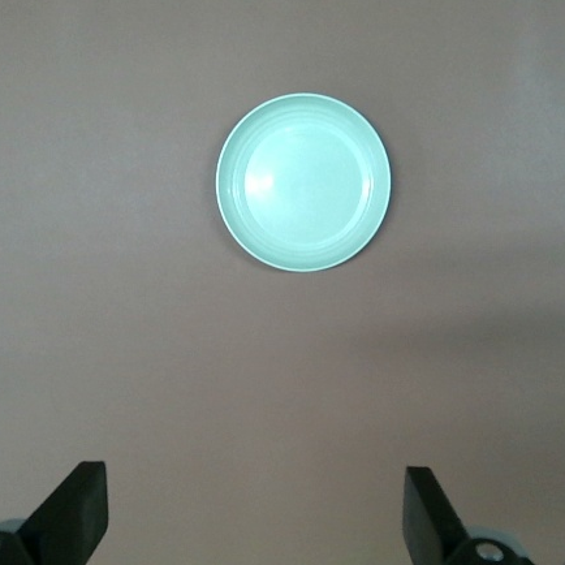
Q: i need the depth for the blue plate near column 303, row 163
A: 591 mm.
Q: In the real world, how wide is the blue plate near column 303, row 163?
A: 198 mm.
